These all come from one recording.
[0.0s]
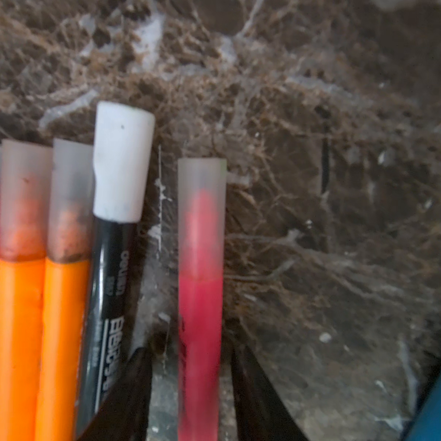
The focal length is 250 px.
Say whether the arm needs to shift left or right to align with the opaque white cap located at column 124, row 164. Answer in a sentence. The opaque white cap located at column 124, row 164 lies to the gripper's left.
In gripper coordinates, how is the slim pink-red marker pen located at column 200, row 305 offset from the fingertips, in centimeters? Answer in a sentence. The end effector reaches the slim pink-red marker pen located at column 200, row 305 with its fingertips after moving 0.2cm right, 3.0cm up and 0.4cm back.
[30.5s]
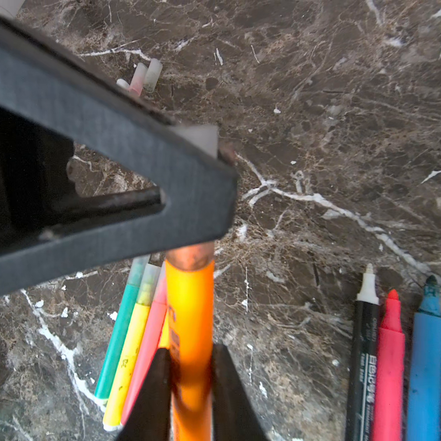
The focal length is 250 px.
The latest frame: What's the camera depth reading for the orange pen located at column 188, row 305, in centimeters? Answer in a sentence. Seen from the camera, the orange pen located at column 188, row 305 lies at a depth of 8.0cm.
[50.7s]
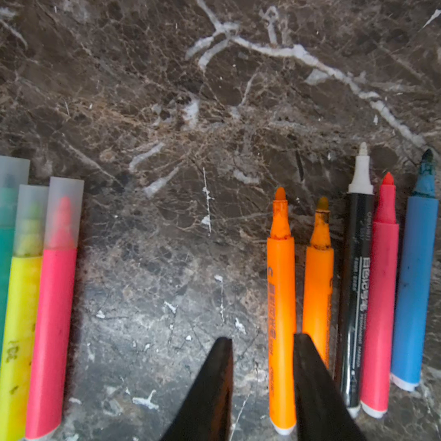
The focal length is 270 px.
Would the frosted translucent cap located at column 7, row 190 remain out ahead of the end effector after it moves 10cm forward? no
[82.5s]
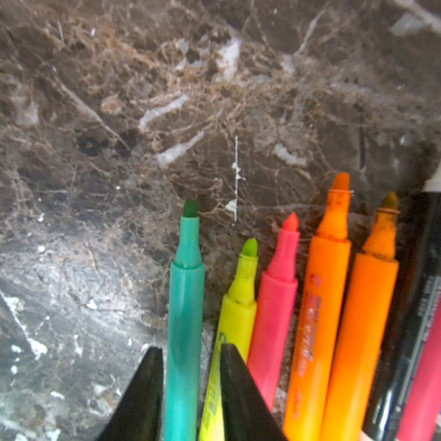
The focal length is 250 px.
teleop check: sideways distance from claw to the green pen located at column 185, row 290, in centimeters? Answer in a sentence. The lateral offset of the green pen located at column 185, row 290 from the gripper fingertips is 0.3cm left.
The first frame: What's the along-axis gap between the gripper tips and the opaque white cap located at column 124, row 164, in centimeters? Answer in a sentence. The gripper's remaining advance to be level with the opaque white cap located at column 124, row 164 is 0.8cm.
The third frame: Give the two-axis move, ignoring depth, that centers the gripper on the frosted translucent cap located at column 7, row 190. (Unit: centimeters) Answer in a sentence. Depth aside, aligning with the frosted translucent cap located at column 7, row 190 needs a move of 13.8cm left and 2.5cm up.
